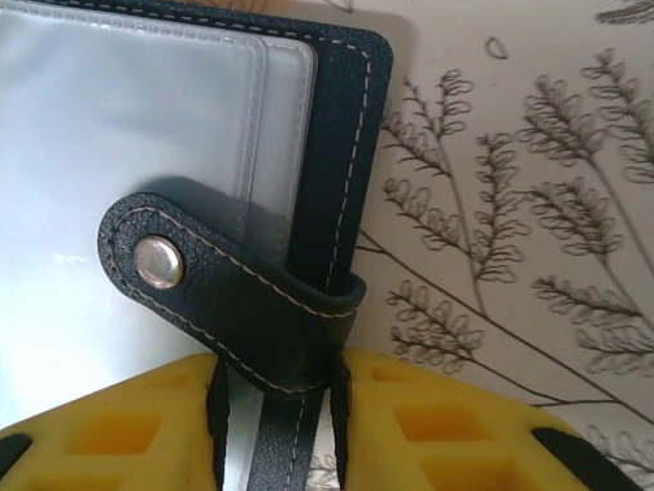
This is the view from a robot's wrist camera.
> Pushing the metal stud leftward: does that bring it nearer the image centre?
A) yes
B) no
B
> To tow the card holder at <52, 103> toward the nearer side edge of the picture, do you pull it left?
A) yes
B) no
A
